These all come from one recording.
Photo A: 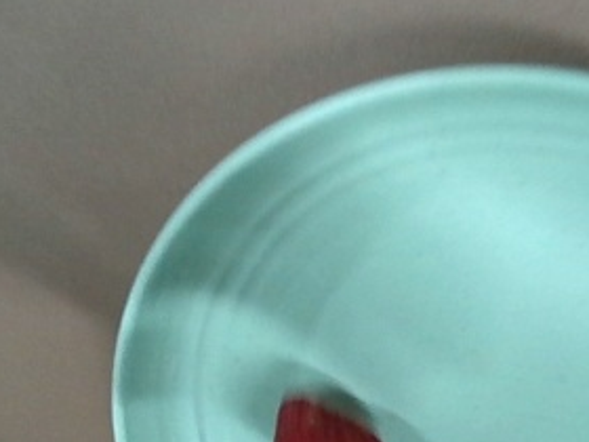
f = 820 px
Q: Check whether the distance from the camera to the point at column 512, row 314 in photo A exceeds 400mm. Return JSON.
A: {"result": false}
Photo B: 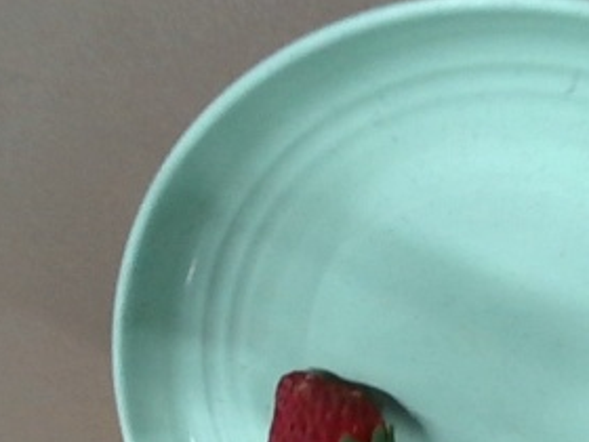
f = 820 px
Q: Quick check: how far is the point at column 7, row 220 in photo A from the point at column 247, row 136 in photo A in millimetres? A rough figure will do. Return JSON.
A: {"result_mm": 78}
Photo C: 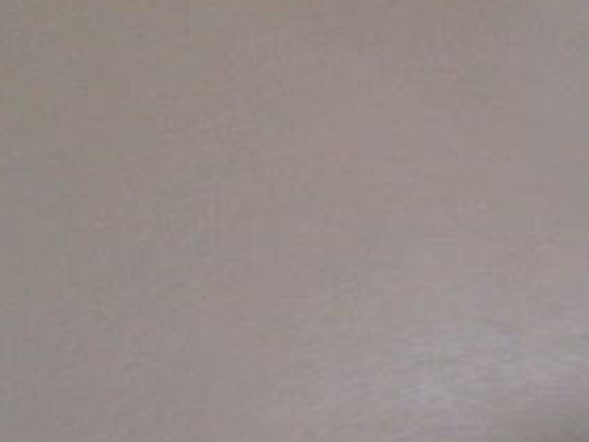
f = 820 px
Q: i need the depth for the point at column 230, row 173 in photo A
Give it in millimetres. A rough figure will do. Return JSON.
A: {"result_mm": 181}
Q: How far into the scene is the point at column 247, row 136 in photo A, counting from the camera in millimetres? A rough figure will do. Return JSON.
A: {"result_mm": 211}
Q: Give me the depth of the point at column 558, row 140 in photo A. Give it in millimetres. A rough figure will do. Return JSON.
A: {"result_mm": 176}
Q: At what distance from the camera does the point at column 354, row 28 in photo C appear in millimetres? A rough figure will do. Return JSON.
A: {"result_mm": 298}
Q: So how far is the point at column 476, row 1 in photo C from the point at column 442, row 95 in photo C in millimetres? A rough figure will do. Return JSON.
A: {"result_mm": 47}
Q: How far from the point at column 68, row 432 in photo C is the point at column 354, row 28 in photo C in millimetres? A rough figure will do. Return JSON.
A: {"result_mm": 167}
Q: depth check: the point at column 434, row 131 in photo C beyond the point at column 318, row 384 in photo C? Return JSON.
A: {"result": true}
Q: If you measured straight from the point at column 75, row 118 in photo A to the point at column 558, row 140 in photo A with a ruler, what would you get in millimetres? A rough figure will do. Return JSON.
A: {"result_mm": 125}
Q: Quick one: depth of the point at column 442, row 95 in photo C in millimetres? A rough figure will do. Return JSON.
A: {"result_mm": 294}
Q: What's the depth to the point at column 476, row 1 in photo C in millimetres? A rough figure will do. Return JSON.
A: {"result_mm": 315}
